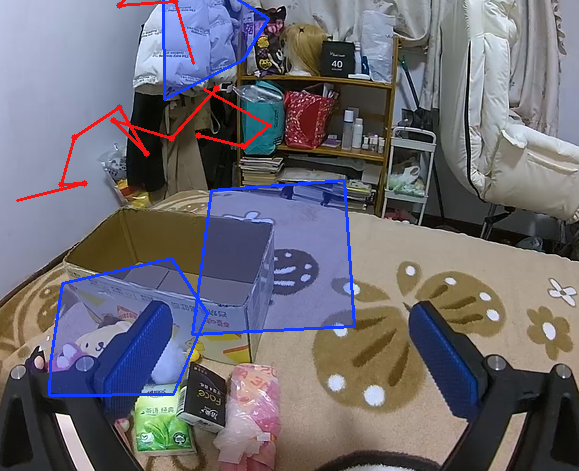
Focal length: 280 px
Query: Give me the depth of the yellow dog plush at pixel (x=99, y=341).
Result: 24.7 cm
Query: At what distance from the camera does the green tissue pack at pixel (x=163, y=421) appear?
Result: 19.8 cm
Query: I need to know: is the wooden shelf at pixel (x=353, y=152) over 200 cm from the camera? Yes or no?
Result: no
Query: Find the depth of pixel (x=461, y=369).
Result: 6.3 cm
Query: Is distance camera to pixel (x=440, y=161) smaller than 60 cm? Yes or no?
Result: no
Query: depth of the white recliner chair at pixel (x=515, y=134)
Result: 54.7 cm
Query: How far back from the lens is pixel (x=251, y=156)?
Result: 125.4 cm
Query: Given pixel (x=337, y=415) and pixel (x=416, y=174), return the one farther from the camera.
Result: pixel (x=416, y=174)
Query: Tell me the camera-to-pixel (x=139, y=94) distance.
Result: 98.4 cm
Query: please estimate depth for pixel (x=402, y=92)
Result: 114.8 cm
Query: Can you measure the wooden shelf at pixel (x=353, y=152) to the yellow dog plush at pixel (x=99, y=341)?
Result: 117.1 cm
